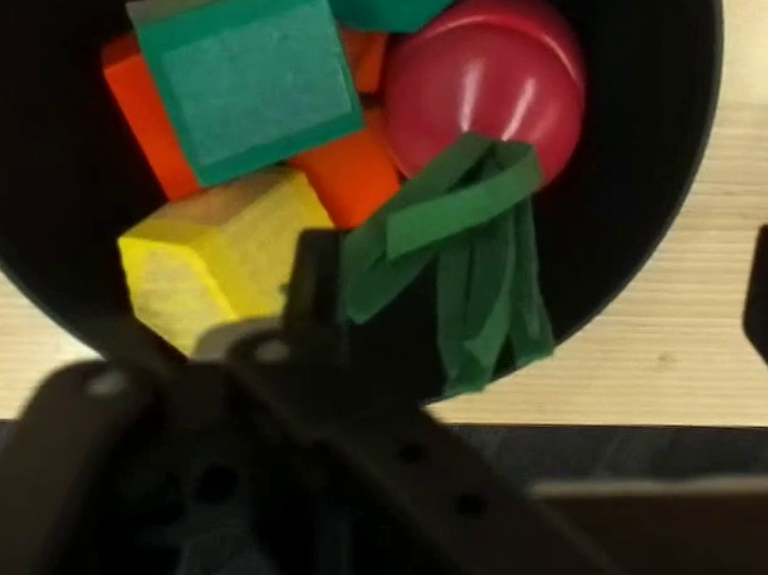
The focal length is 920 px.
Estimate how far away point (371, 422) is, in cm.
9.6
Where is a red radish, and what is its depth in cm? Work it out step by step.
Pixel: (488, 84)
Opposite edges: (383, 76), (586, 87)
Span in the image = sqrt((586 - 383)**2 + (87 - 76)**2) = 203 px
Real span ~ 4.9 cm
Distance from the camera = focal length * real span / span in the image = 920 * 4.9 / 203 = 22.2 cm
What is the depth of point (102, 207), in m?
0.239
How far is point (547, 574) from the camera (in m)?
0.074
